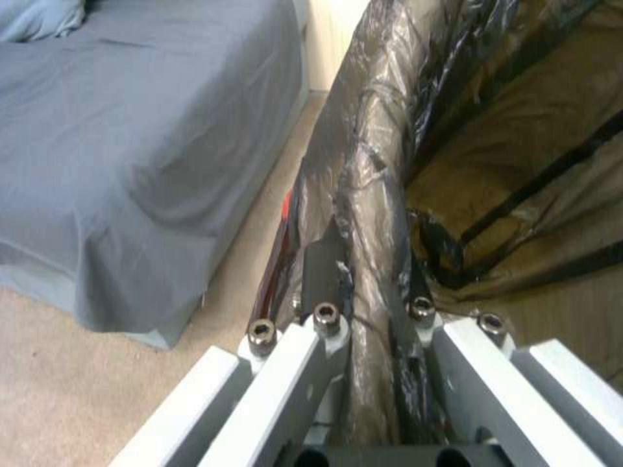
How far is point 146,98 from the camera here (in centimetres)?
51.9

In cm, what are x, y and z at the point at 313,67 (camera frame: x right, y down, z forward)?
(-0.1, -41.2, 103.1)

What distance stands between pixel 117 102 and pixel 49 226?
0.660ft

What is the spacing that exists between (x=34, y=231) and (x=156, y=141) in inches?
7.01

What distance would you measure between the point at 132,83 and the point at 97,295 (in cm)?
30.8

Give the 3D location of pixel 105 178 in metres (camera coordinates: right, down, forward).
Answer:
(-0.269, -0.056, 0.405)

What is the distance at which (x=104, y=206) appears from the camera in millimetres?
392

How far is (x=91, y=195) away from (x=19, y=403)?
0.427 meters

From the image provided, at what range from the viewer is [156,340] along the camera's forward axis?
1.915 ft

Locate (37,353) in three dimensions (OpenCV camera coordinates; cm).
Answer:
(-56.4, 18.0, 64.1)

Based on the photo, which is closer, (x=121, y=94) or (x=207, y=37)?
(x=121, y=94)

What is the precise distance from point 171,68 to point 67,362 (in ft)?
1.564

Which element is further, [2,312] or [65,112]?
[2,312]

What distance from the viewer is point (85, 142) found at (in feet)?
1.510

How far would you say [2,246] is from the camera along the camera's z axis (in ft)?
1.515

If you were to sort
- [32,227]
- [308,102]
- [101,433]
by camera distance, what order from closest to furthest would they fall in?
[32,227], [101,433], [308,102]

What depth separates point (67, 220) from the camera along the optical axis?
1.269 ft

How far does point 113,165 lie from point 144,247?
0.090 metres

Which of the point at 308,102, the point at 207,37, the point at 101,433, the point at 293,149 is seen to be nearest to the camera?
the point at 101,433

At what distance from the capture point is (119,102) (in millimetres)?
526

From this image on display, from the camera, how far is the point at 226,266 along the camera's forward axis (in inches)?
27.59

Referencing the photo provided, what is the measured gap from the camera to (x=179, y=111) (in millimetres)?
489
